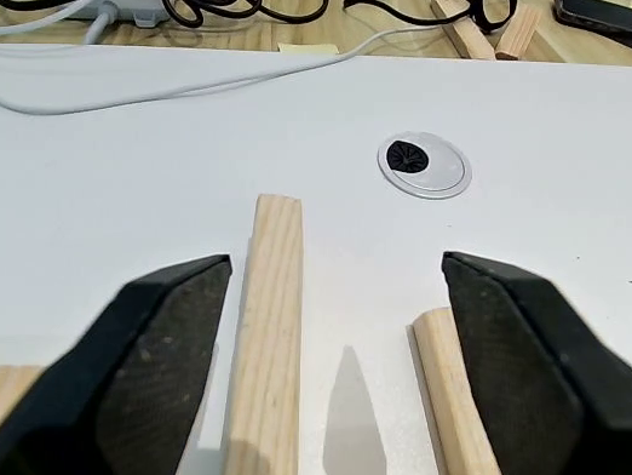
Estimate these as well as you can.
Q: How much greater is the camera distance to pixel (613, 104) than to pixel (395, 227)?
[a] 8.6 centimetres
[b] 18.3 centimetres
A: a
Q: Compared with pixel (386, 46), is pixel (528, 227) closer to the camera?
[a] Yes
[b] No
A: a
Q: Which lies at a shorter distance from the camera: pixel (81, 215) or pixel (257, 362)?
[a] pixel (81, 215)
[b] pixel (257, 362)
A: b
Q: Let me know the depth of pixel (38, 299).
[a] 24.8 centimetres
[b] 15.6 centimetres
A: b
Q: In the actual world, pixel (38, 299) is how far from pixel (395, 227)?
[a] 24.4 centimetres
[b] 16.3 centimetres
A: b
